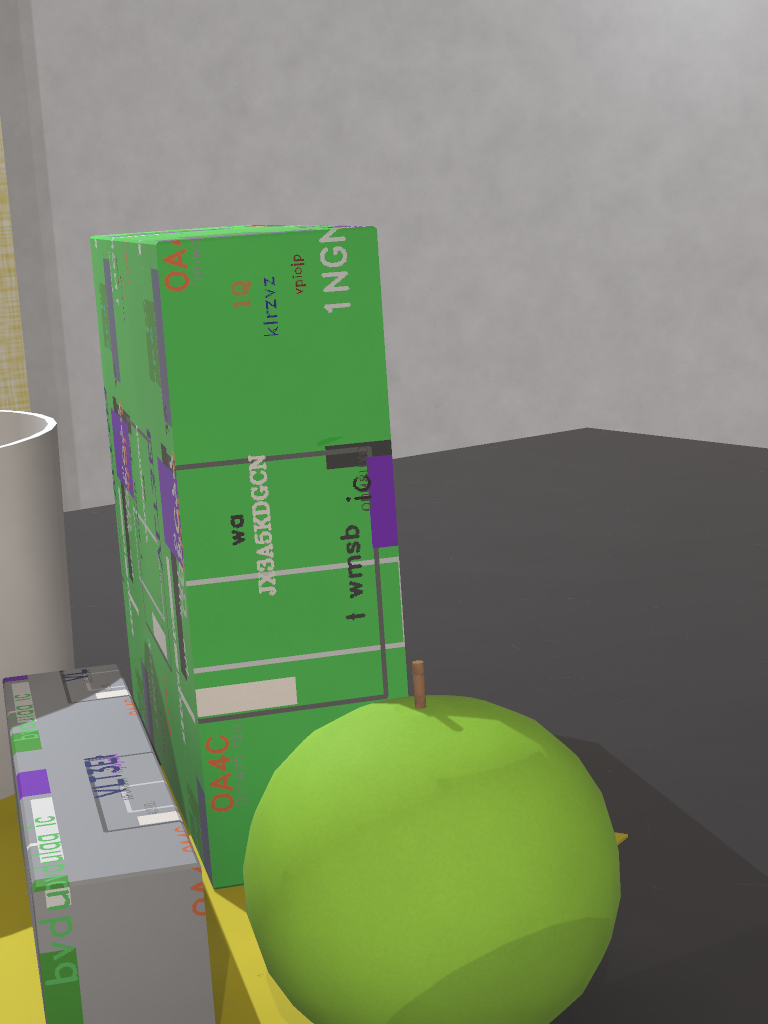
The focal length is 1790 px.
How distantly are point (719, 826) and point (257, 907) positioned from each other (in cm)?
19.0

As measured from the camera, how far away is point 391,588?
0.50 m

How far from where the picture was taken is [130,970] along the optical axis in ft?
1.31

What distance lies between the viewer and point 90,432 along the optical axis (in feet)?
11.04

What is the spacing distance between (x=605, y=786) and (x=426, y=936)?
0.22 metres

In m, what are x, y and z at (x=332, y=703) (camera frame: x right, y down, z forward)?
(-0.014, 0.053, 0.499)

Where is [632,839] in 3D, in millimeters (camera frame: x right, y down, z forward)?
(72, 95, 518)

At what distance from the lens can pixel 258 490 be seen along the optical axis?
19.06 inches

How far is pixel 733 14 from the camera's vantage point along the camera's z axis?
113.27 inches

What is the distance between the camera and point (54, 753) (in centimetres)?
48.8

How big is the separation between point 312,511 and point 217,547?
2.8 cm

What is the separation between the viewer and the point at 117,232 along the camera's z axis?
3.27 m

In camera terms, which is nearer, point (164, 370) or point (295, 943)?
point (295, 943)

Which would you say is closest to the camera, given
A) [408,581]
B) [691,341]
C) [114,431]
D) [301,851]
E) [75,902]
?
[301,851]

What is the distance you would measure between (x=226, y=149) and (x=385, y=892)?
2923 millimetres

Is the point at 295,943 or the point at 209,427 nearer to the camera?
the point at 295,943

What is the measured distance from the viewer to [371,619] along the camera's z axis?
1.632ft
